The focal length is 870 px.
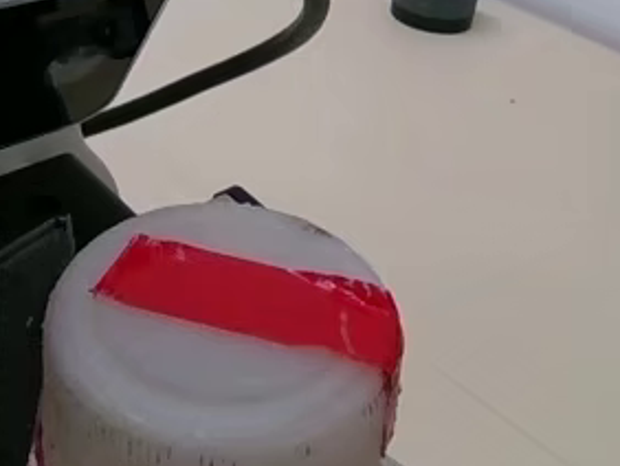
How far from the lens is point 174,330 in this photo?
0.09 metres

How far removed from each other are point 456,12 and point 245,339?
0.61 m

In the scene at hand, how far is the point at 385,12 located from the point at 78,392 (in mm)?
630

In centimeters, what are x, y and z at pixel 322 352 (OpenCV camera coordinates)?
(0.1, 1.3, 9.2)

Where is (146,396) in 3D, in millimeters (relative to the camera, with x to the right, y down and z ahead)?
(-16, 16, 86)

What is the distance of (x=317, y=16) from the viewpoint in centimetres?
19.0

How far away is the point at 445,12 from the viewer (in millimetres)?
659

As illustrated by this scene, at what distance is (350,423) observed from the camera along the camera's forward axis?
0.291 feet

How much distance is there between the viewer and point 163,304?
94 millimetres

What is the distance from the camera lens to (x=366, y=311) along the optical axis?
95 mm

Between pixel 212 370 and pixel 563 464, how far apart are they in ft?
0.85

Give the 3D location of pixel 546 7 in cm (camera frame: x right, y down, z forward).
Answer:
(20.0, -19.1, 72.9)

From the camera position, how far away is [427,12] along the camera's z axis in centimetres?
66.2

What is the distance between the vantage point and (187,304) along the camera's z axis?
94 mm

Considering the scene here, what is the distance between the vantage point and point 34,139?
0.15 metres
